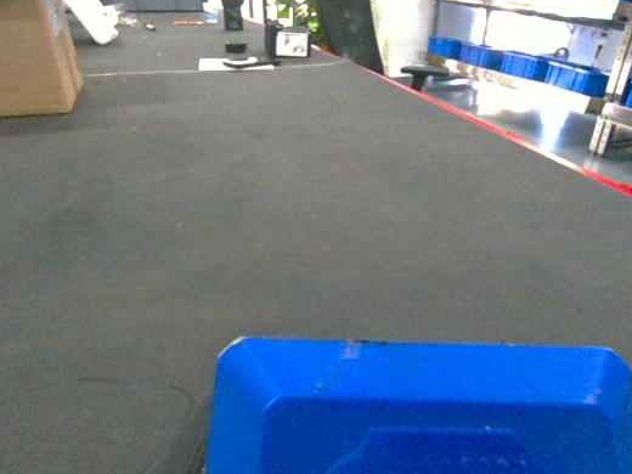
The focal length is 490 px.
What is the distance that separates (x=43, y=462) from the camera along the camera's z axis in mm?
320

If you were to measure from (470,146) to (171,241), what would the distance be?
1.866ft

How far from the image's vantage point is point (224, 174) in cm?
75.4

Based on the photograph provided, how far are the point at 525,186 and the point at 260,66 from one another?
962 mm

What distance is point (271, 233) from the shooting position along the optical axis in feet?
1.933

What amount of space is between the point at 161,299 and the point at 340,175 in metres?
0.372

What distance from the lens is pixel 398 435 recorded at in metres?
0.064

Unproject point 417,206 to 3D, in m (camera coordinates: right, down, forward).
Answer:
(0.138, -0.042, 0.665)

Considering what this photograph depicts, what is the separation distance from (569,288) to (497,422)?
49.2cm

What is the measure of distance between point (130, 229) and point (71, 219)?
0.270 feet

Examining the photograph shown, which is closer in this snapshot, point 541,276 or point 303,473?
point 303,473

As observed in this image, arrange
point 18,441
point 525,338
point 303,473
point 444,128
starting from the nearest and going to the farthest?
point 303,473, point 18,441, point 525,338, point 444,128

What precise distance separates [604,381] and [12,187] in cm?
79.3

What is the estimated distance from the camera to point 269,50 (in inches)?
62.51

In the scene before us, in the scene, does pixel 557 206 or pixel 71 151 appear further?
pixel 71 151

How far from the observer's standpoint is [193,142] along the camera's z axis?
2.876 feet

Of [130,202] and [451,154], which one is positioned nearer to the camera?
[130,202]

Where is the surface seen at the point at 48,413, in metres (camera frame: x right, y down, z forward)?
(-0.191, 0.126, 0.354)

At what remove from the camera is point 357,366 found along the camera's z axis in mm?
70

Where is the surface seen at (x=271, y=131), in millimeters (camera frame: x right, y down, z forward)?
(-83, -198, 940)

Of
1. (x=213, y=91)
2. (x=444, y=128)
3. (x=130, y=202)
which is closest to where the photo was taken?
(x=130, y=202)

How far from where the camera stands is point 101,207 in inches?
25.66

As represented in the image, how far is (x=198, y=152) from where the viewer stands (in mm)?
833
